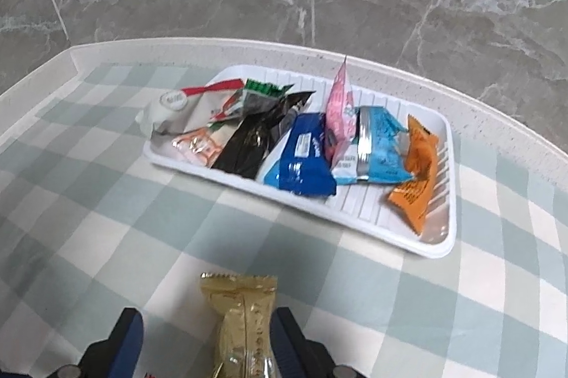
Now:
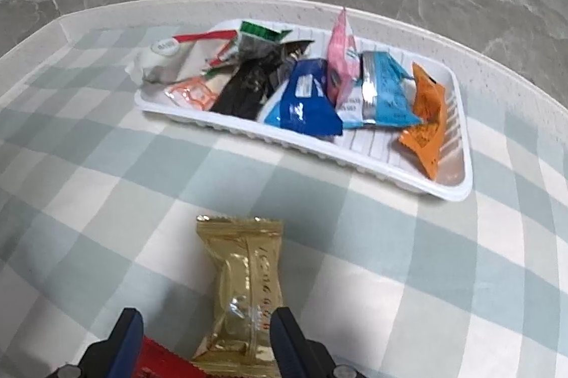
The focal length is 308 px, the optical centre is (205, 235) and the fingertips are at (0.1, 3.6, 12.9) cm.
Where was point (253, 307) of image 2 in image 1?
[247, 356]
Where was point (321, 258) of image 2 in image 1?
[309, 311]
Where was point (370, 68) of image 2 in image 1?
[366, 125]
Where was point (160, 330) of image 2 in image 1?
[166, 371]
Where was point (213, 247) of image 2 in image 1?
[214, 301]
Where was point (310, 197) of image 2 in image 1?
[303, 253]
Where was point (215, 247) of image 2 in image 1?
[216, 302]
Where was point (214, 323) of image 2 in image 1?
[213, 369]
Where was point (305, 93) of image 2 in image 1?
[303, 153]
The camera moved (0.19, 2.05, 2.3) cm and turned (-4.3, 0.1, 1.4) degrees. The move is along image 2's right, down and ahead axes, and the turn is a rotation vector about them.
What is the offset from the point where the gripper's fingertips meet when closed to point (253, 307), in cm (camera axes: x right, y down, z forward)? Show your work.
Match in image 1: (247, 356)
Lens distortion: too large to triangulate
Depth by eye ≈ 14.5 cm
Right of the camera = (x − centre x) × depth ÷ focal length = (253 − 205) × 14.5 ÷ 308 = 2.3 cm
Down from the camera = (y − centre y) × depth ÷ focal length = (307 − 235) × 14.5 ÷ 308 = 3.4 cm
From the fingertips = (right, down, depth) − fingertips = (2.3, 3.4, 14.5) − (0.1, 3.6, 12.9) = (2.2, -0.2, 1.6) cm
Between the fingers? no
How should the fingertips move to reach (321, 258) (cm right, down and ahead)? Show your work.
Match in image 1: (309, 311)
Lens distortion: too large to triangulate
Depth by eye ≈ 17.3 cm
Right of the camera ≈ 6.9 cm
Down from the camera ≈ 1.3 cm
From the fingertips = (right, down, depth) − fingertips = (6.9, 1.3, 17.3) − (0.1, 3.6, 12.9) = (6.8, -2.3, 4.4) cm
Between the fingers? no
